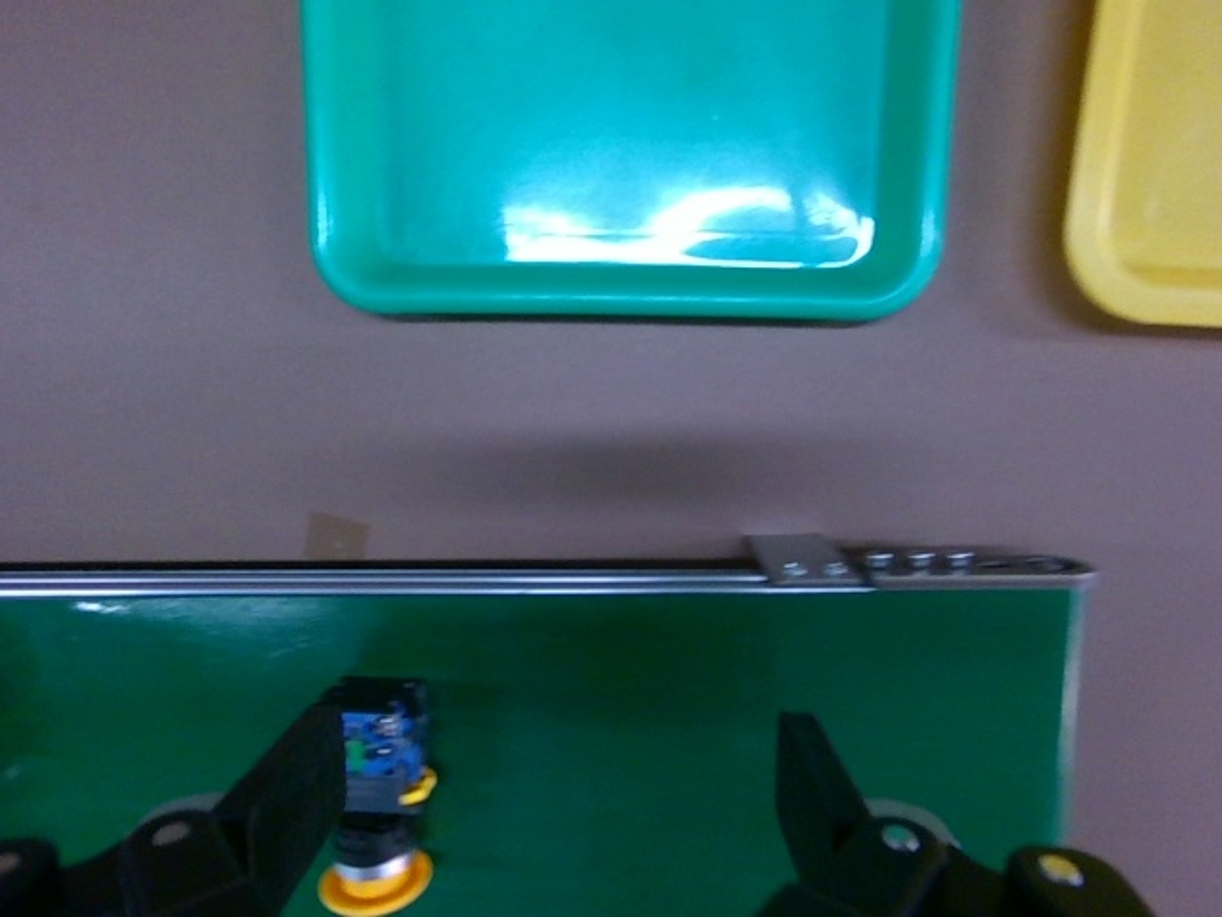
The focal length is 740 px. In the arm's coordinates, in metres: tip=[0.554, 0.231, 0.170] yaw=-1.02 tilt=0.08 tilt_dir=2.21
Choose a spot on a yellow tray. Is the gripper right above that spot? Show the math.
Yellow tray: at (1142, 220)
Spot straight below the gripper: (606, 591)
Gap right in the image: about 0.218 m
Gap up in the image: about 0.137 m
Image right, in the arm's axes = (cos(yaw), sin(yaw)) = (cos(-1.02), sin(-1.02)) = (0.523, -0.852)
Image up, in the arm's axes = (-sin(yaw), cos(yaw)) = (0.852, 0.523)
Move = gap right * image right + gap up * image up = 0.218 * (0.523, -0.852) + 0.137 * (0.852, 0.523) = (0.231, -0.114) m
Goal = tip + move = (0.554, 0.231) + (0.231, -0.114) = (0.785, 0.117) m
Length of the move = sqrt(0.231^2 + (-0.114)^2) = 0.258 m
Lined up (within 0.02 m)? 0.258 >= 0.02, so no
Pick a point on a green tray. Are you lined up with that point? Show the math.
Green tray: at (531, 157)
Spot straight below the gripper: (606, 591)
Gap right in the image: about -0.033 m
Gap up in the image: about 0.169 m
Image right, in the arm's axes = (cos(yaw), sin(yaw)) = (cos(-1.02), sin(-1.02)) = (0.523, -0.852)
Image up, in the arm's axes = (-sin(yaw), cos(yaw)) = (0.852, 0.523)
Move = gap right * image right + gap up * image up = -0.033 * (0.523, -0.852) + 0.169 * (0.852, 0.523) = (0.127, 0.117) m
Goal = tip + move = (0.554, 0.231) + (0.127, 0.117) = (0.681, 0.348) m
Length of the move = sqrt(0.127^2 + 0.117^2) = 0.173 m
Lined up (within 0.02 m)? 0.173 >= 0.02, so no
